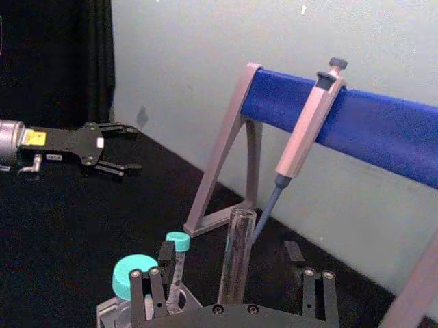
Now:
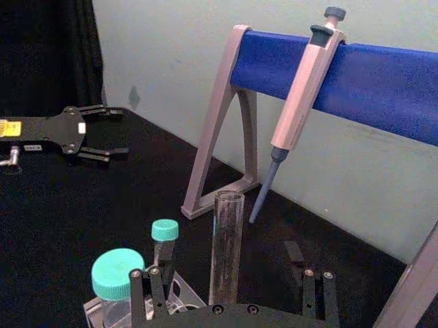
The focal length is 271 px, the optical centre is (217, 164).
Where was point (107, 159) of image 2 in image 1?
[122, 173]
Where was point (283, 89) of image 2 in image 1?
[290, 123]
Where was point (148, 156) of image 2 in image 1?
[153, 173]
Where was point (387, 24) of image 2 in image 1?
[383, 75]
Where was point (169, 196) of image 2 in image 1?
[172, 213]
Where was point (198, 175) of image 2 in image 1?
[203, 195]
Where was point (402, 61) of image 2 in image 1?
[394, 109]
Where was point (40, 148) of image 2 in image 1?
[60, 158]
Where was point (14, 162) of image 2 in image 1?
[36, 169]
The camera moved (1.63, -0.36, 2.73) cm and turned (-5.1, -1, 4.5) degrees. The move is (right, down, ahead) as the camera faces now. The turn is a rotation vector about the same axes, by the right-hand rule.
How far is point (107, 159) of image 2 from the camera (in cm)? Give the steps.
Match in image 1: (122, 173)
Lens distortion: small
Corrected for the turn = (122, 173) rotated by (5.1, 1, -4.5) degrees = (127, 156)
Parallax in x = 127 - 107 = 20 px
Pixels from centre = 127 - 217 = -90 px
Depth = (focal length * move right - pixels from centre * move ahead) / parallax = (271 * 1.63 - (-90) * 2.73) / 20 = (441.73 - (-245.7)) / 20 = 687.43 / 20 = 34.4 cm
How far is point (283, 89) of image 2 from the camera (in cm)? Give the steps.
Match in image 1: (290, 123)
Lens distortion: small
Corrected for the turn = (290, 123) rotated by (5.1, 1, -4.5) degrees = (292, 92)
Parallax in x = 292 - 283 = 9 px, too small to triangulate
Estimated depth: about 30.3 cm
